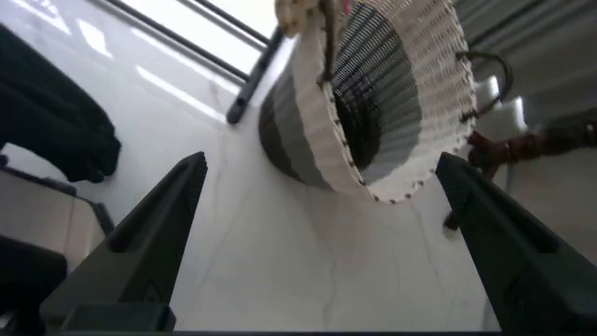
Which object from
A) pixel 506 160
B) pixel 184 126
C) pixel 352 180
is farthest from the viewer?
pixel 506 160

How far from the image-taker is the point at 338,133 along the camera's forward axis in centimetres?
47.5

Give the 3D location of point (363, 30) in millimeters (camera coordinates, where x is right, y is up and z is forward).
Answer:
(173, 362, 789)

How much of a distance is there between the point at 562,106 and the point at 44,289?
1.706 meters

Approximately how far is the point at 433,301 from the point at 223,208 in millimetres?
788

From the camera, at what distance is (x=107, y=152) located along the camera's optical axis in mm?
595

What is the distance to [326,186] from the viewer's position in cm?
65.9

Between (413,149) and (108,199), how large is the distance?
741 mm

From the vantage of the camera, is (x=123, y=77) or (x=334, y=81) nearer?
(x=123, y=77)

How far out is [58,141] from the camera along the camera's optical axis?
1.574 ft

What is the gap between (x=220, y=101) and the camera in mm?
881

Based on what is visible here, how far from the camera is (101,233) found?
0.516 m

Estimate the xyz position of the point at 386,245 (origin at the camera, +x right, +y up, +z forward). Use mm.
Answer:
(299, -256, 1008)

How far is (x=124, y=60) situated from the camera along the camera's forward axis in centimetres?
80.1

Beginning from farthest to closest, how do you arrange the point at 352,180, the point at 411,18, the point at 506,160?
the point at 506,160 > the point at 411,18 > the point at 352,180

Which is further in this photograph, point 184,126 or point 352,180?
point 184,126

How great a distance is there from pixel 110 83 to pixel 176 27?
248 mm

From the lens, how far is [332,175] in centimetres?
57.4

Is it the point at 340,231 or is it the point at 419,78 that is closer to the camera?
the point at 419,78

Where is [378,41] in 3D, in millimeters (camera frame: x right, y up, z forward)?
(214, 334, 794)

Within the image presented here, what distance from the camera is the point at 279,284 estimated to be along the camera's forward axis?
85.9cm

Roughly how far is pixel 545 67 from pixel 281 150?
1.068 m

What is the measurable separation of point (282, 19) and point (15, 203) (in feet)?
1.763
